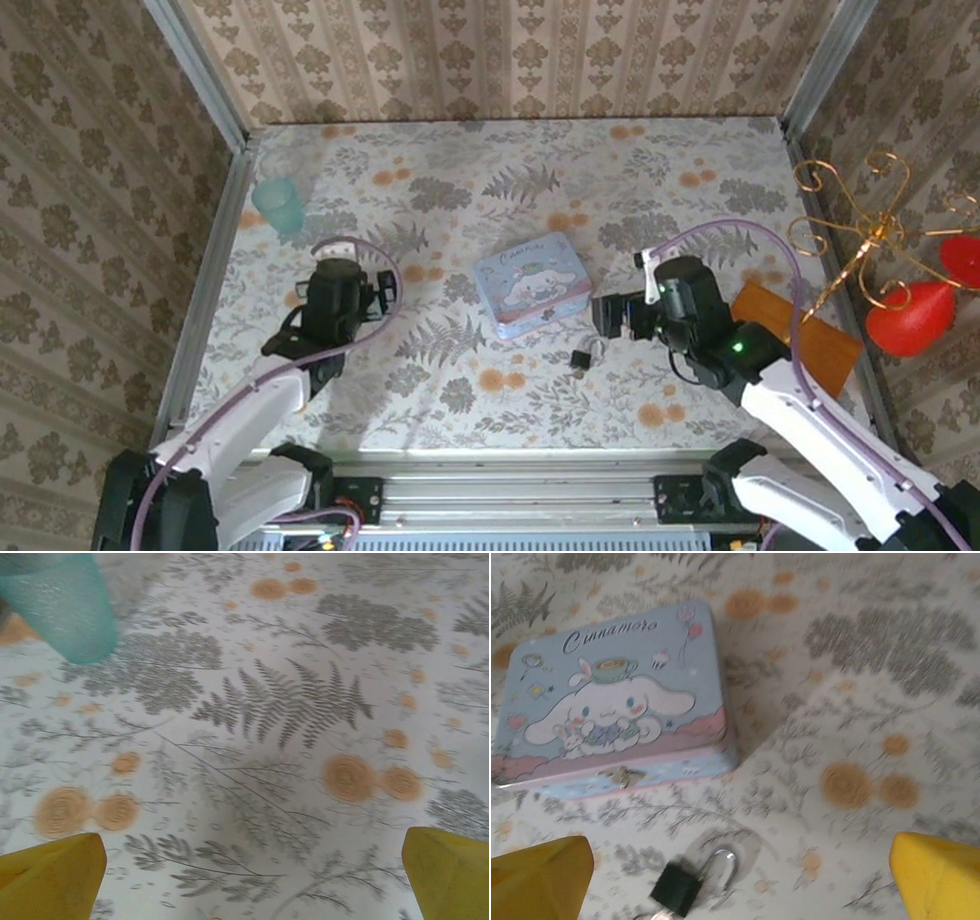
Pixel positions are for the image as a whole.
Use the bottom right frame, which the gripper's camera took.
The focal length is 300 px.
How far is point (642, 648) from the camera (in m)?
0.228
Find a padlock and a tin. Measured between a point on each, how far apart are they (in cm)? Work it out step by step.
Padlock: at (675, 889), depth ≈ 22.0 cm
Tin: at (606, 706), depth ≈ 21.4 cm
Difference across the image ≈ 14.4 cm
Depth difference = 22.0 - 21.4 = 0.6 cm
Distance = sqrt(difference across the image^2 + depth difference^2) = sqrt(14.4^2 + 0.6^2) = 14.4 cm
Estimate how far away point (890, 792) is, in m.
0.233
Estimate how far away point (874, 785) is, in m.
0.238
